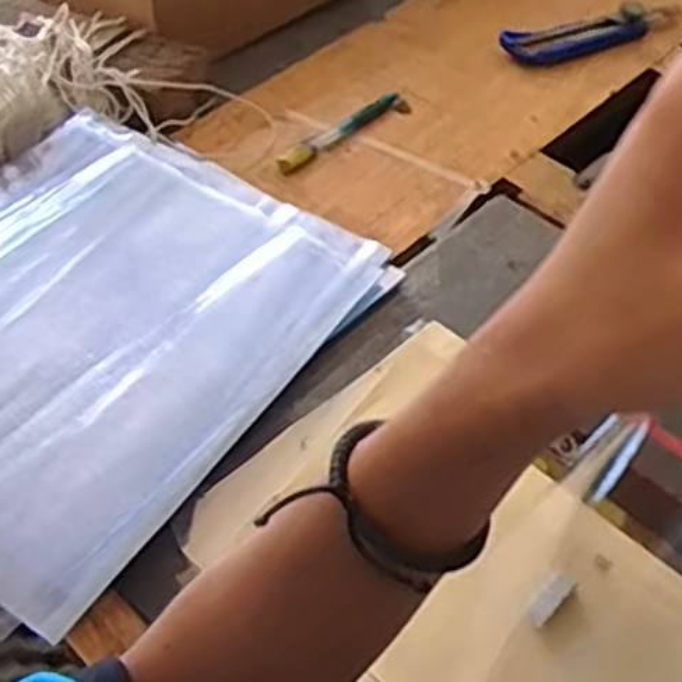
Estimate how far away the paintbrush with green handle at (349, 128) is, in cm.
73.7
